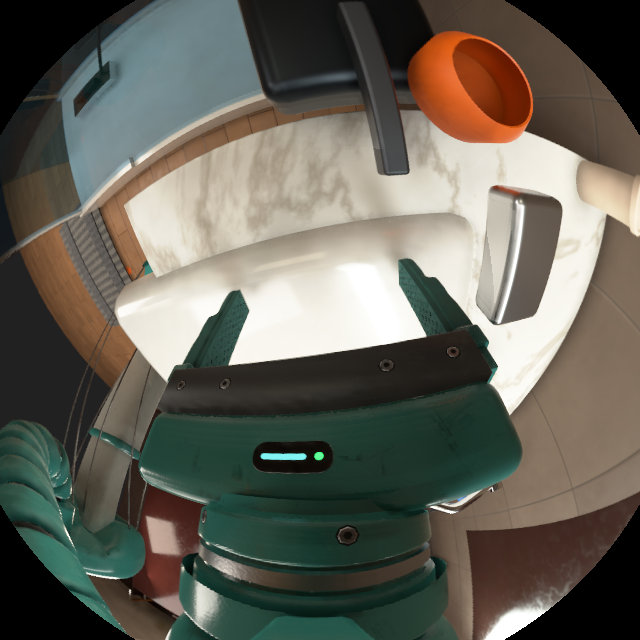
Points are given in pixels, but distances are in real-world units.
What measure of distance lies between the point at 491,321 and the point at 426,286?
0.146 feet

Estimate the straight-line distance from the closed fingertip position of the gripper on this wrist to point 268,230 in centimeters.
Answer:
6.0

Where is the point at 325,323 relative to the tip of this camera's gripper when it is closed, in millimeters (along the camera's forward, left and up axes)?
(38, -6, -27)

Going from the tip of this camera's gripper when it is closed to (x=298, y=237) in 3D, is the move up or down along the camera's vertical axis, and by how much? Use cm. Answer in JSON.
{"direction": "up", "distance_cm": 3.8}

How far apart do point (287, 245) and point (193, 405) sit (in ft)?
0.42

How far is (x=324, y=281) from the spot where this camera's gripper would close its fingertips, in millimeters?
15

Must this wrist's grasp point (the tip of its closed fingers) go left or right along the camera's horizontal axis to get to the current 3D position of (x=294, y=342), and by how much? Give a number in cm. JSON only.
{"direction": "left", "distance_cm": 2.3}

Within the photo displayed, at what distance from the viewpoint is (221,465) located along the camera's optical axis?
0.141 feet

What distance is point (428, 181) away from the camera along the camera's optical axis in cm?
13.0

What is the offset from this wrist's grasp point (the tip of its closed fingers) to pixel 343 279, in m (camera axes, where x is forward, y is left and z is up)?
(0.012, -0.018, 0.006)

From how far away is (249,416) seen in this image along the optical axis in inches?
2.20

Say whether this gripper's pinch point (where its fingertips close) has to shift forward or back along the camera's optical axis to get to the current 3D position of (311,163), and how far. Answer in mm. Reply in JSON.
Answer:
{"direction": "back", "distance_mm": 24}

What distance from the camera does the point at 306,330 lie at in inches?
7.64

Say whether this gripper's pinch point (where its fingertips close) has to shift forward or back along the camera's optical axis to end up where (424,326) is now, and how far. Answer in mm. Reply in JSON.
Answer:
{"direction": "back", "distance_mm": 45}

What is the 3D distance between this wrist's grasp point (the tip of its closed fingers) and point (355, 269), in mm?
30

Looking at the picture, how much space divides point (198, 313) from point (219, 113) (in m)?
0.97

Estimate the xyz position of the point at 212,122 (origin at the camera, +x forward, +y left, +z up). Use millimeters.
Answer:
(609, 464, 852)

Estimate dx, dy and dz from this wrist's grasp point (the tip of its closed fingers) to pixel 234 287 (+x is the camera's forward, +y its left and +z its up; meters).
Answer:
(0.017, 0.068, 0.002)

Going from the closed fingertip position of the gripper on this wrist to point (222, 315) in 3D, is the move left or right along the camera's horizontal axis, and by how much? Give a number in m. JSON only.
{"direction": "left", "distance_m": 0.059}

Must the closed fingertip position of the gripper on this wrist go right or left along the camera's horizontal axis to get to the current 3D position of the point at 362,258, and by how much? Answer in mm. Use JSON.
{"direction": "right", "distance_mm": 31}
